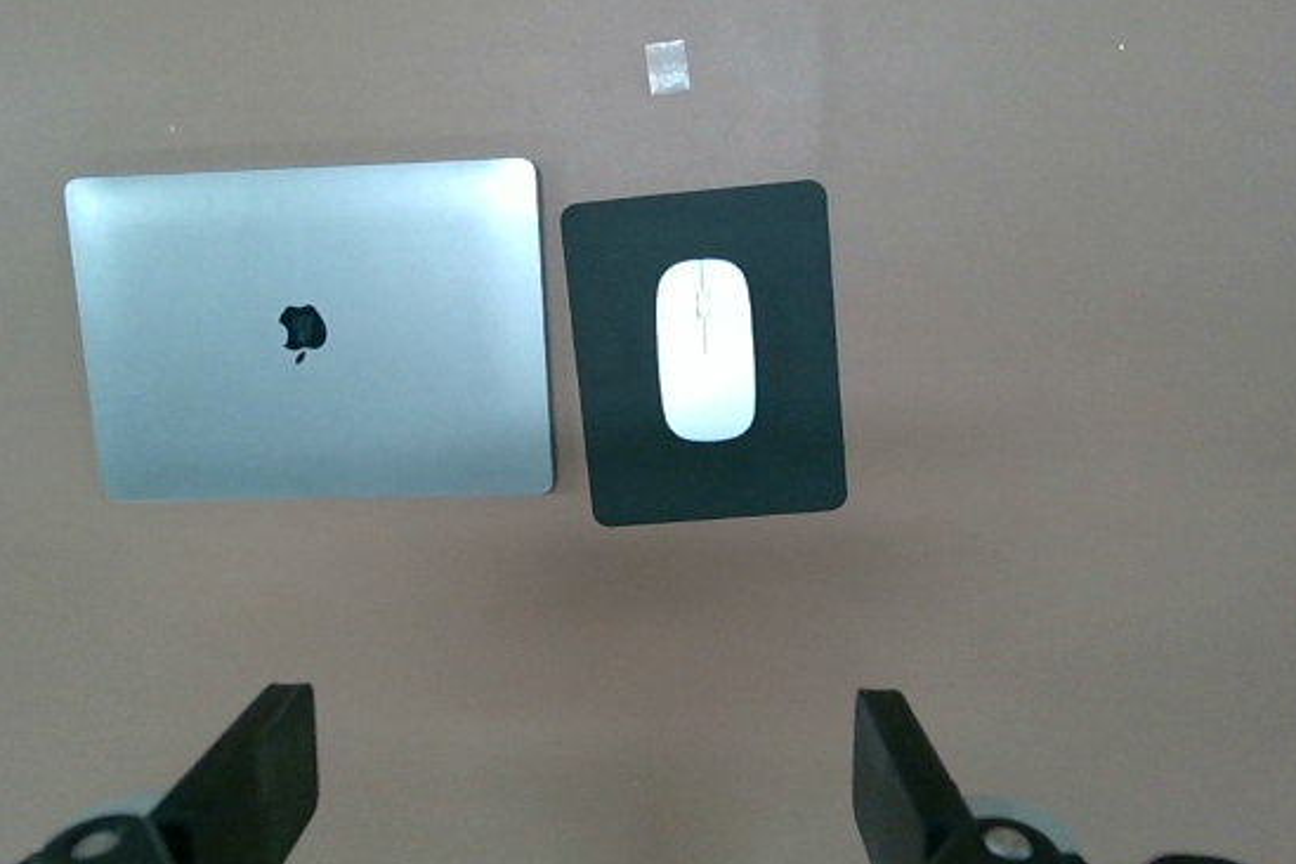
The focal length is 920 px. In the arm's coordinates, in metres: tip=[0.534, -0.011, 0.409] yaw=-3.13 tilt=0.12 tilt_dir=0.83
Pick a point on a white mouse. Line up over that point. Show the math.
White mouse: pixel (709, 388)
Where the gripper would land: (683, 346)
Error right in the image: about 0.016 m
Error up in the image: about -0.026 m
Image right, in the arm's axes = (cos(yaw), sin(yaw)) = (cos(-3.13), sin(-3.13)) = (-1.000, -0.012)
Image up, in the arm's axes = (-sin(yaw), cos(yaw)) = (0.012, -1.000)
Move = error right * image right + error up * image up = 0.016 * (-1.000, -0.012) + (-0.026) * (0.012, -1.000) = (-0.016, 0.026) m
New position = tip + move = (0.534, -0.011) + (-0.016, 0.026) = (0.518, 0.015) m
Distance to move = sqrt((-0.016)^2 + 0.026^2) = 0.031 m
Already lined up (within 0.02 m)? 0.031 >= 0.02, so no
